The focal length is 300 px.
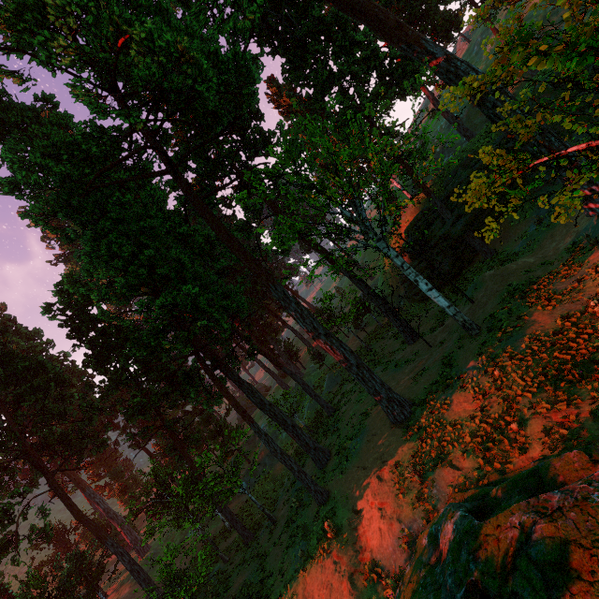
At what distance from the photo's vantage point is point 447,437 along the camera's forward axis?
13.3 metres

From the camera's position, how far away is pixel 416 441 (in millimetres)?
14820

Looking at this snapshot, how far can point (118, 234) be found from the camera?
17984 mm

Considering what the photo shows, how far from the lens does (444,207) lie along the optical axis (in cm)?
2728

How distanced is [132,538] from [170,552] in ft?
92.8

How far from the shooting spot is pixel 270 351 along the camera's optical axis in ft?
163

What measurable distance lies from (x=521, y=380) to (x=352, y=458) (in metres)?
10.3

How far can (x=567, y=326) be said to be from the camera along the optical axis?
13062 mm

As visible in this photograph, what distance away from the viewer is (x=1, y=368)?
84.2 feet

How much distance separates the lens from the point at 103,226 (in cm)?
1808

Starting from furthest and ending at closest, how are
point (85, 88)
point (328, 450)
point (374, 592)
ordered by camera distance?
point (328, 450)
point (85, 88)
point (374, 592)

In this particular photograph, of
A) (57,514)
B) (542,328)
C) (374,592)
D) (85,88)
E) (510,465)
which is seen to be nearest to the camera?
(510,465)

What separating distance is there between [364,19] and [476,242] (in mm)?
19291

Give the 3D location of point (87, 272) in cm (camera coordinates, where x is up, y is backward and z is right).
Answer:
(163, -1831, -1296)

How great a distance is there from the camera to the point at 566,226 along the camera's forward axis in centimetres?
2036

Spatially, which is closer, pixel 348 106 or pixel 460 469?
pixel 460 469

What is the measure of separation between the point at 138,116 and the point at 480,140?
3014 centimetres

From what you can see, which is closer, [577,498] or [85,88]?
[577,498]

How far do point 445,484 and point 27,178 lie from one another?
2592 cm

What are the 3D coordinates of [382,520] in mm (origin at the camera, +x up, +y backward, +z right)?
(-9371, -12680, 3507)

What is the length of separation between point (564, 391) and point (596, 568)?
9.07 m

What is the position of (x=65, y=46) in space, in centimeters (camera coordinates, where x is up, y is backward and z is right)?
(1160, -1372, -1070)
